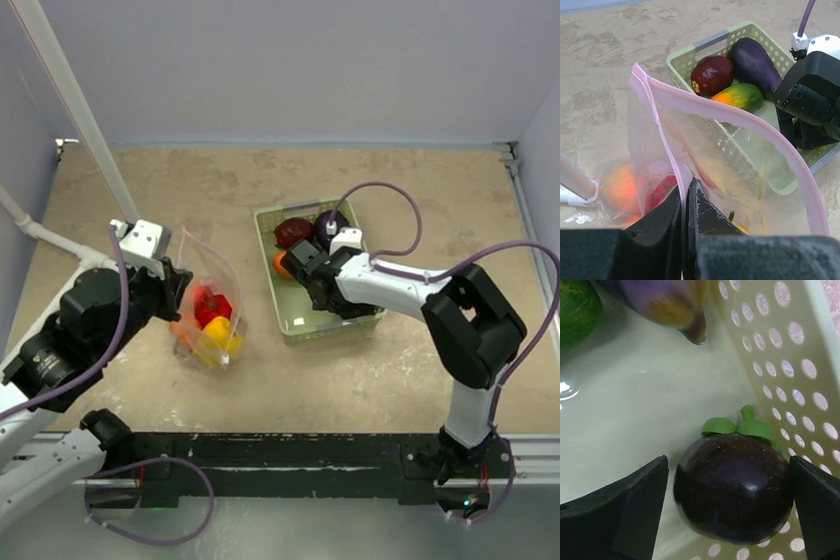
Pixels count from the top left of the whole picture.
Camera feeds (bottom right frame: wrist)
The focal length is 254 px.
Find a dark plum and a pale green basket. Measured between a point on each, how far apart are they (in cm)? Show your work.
Dark plum: pixel (734, 487), depth ~ 10.7 cm
Pale green basket: pixel (795, 367), depth ~ 11.1 cm
Offset in the image plane ~ 5.8 cm
Depth offset = 11.1 - 10.7 = 0.4 cm
Straight-line distance = sqrt(offset in the image plane**2 + depth offset**2) = sqrt(5.8**2 + 0.4**2) = 5.8 cm
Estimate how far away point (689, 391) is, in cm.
15.3
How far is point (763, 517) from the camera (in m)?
0.108
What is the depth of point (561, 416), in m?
0.137
